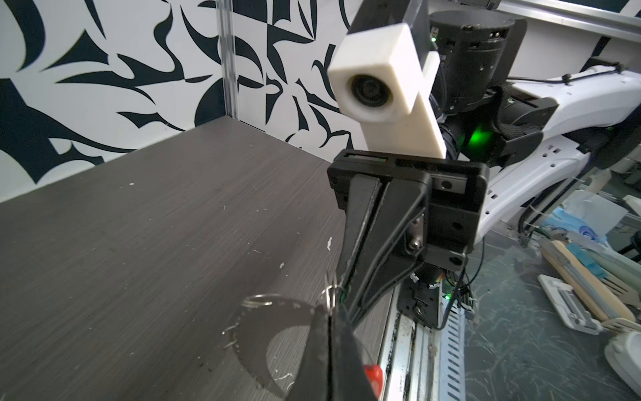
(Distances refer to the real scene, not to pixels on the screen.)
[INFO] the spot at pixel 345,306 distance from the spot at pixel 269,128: 0.830 metres
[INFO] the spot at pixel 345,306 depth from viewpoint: 0.109 metres
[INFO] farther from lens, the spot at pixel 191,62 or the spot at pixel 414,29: the spot at pixel 191,62
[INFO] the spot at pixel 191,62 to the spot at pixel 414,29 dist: 0.800 metres
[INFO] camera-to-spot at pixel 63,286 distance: 0.333 metres
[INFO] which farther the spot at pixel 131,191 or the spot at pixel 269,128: the spot at pixel 269,128
